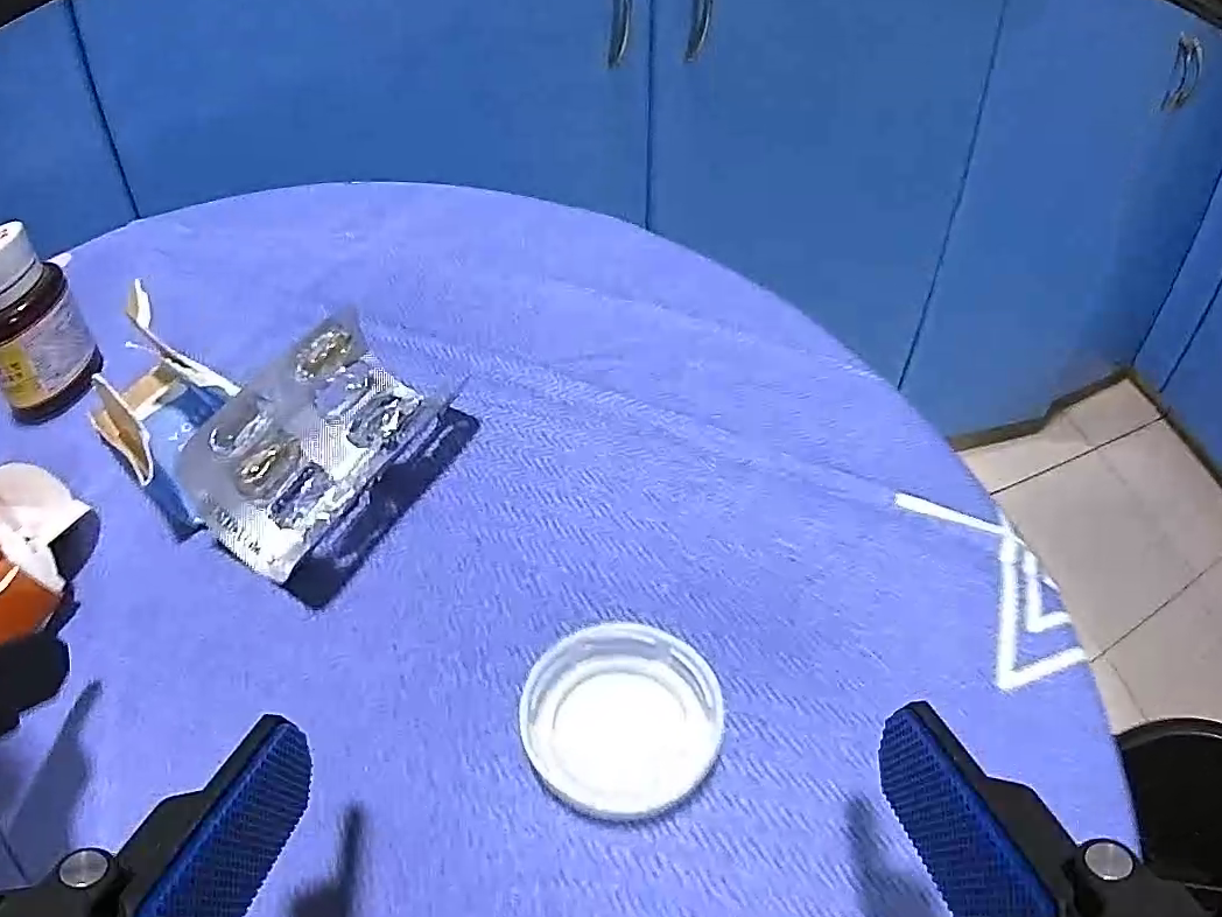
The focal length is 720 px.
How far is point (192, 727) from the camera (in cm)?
14.3
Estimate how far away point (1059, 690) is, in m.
0.15
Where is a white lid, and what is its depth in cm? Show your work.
Pixel: (624, 711)
Edges: (520, 721), (722, 721)
Size in pixels = 722 − 520 = 202 px
Real size ≈ 4.1 cm
Distance from the camera = focal length × real size / size in pixels = 720 × 4.1 / 202 = 14.6 cm
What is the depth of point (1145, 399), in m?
1.10
